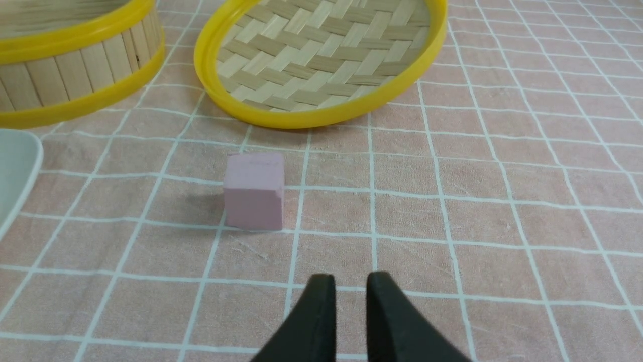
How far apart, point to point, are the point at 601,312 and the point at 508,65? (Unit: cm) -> Around 28.8 centimeters, point to point.
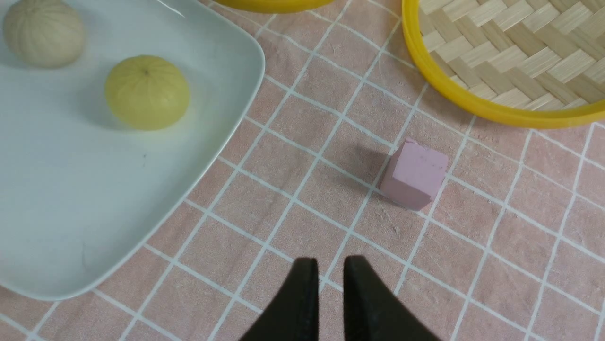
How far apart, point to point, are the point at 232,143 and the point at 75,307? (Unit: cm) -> Around 15.1 centimeters, point to point.
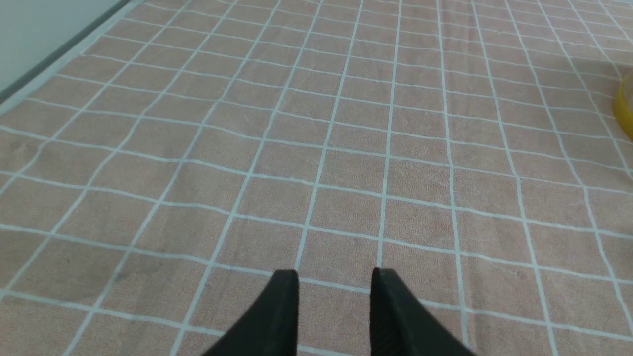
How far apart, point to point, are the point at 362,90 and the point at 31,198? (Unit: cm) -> Around 26.9 centimeters, point to point.
